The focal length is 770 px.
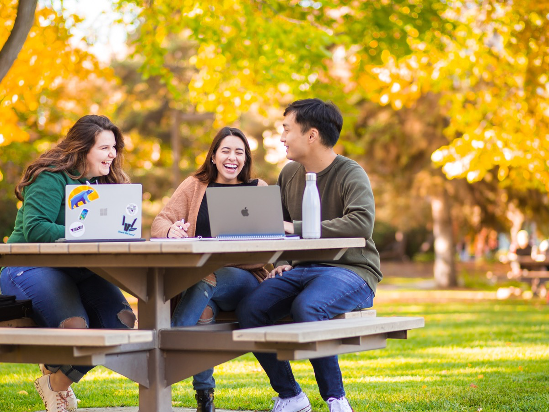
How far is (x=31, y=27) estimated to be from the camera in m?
9.72

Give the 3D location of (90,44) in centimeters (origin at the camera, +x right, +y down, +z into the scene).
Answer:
(-304, -267, 1265)

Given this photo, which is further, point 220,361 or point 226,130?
point 226,130

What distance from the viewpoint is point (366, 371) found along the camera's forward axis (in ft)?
22.0

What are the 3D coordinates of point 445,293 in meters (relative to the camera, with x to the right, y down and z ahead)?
(4.27, 2.18, 19.34)

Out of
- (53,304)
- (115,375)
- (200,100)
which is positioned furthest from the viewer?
(200,100)

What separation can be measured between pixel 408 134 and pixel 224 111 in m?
7.41

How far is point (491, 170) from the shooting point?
20065mm

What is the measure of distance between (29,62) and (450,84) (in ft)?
23.9

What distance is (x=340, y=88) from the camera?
13.4 m

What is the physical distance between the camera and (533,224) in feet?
77.9

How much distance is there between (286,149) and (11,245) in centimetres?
197

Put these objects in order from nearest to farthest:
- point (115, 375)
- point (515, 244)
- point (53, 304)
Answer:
point (53, 304) → point (115, 375) → point (515, 244)

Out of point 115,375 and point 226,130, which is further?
point 115,375

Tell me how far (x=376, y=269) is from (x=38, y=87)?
27.7 feet

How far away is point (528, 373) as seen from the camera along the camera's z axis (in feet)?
21.2

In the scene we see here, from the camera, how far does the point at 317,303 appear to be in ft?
13.8

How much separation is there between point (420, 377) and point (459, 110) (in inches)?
300

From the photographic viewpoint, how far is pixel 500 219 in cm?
2131

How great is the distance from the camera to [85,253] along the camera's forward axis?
11.7 feet

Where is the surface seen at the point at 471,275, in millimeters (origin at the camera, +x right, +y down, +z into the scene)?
(7230, 2556, 28373)

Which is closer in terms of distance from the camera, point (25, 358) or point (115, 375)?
point (25, 358)

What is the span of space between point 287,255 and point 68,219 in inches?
45.1
